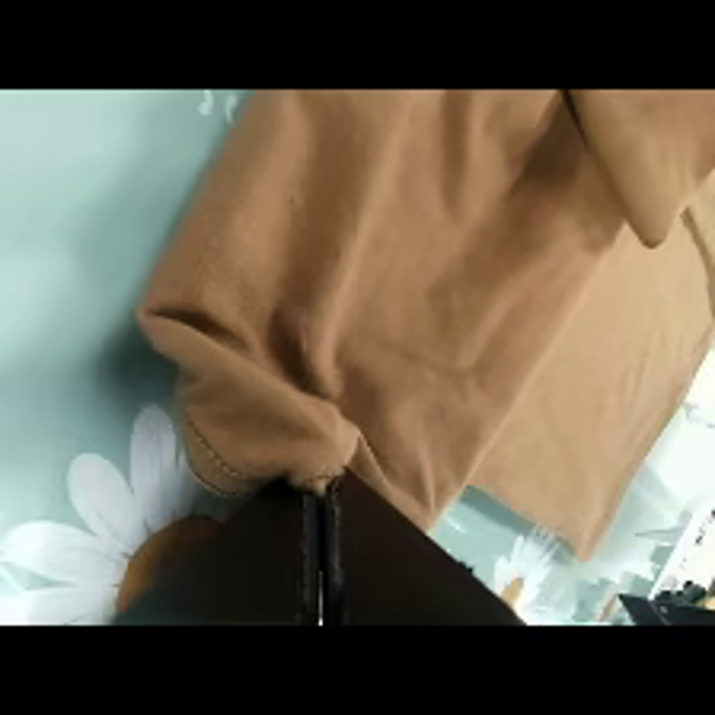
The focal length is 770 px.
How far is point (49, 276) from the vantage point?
0.161 metres

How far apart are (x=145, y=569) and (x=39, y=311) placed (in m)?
0.089

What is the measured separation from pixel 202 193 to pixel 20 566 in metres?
0.101

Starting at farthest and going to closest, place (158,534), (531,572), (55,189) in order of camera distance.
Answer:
(531,572)
(158,534)
(55,189)

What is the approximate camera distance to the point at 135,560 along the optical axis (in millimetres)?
214

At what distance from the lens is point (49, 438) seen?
17.8 centimetres

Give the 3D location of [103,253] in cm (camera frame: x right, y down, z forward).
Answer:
(-5.0, -2.6, 16.8)

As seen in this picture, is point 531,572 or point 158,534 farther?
point 531,572

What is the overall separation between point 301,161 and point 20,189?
0.074 meters

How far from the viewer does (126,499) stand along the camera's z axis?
0.668ft

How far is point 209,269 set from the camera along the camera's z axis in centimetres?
18.7

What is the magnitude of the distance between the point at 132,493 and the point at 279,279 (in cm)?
6.9

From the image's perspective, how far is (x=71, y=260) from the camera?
0.163m

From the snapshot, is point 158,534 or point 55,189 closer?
point 55,189

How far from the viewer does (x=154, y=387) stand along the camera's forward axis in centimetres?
19.5

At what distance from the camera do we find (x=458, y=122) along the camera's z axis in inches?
9.39

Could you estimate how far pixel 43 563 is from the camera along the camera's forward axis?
0.191 metres

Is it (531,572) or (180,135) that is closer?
(180,135)

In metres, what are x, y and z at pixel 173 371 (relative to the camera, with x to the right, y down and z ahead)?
(-0.041, 0.000, 0.197)

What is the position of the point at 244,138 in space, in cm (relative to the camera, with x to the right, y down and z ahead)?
(-2.1, -5.6, 18.4)

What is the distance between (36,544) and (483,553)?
28.4cm

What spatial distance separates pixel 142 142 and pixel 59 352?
5.0 centimetres

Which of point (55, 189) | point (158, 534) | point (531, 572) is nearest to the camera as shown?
point (55, 189)
